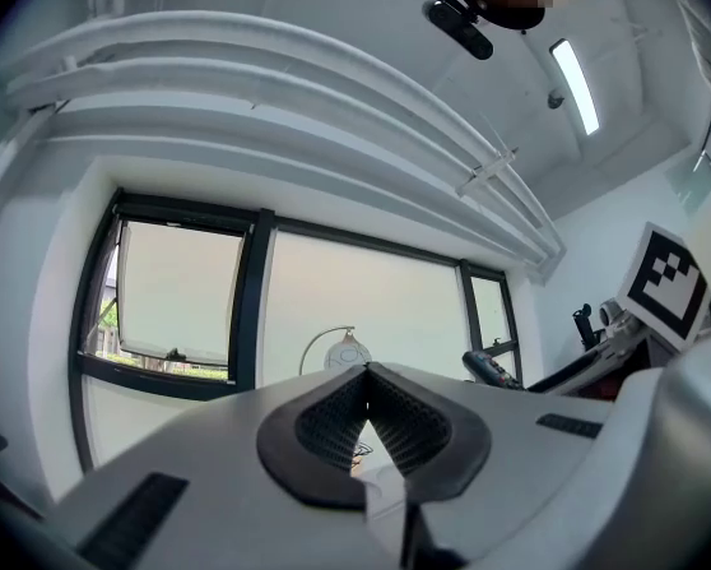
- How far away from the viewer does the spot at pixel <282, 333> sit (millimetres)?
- about 909 millimeters
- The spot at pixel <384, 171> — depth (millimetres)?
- about 993 millimeters
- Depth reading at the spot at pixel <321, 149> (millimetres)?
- about 850 millimeters
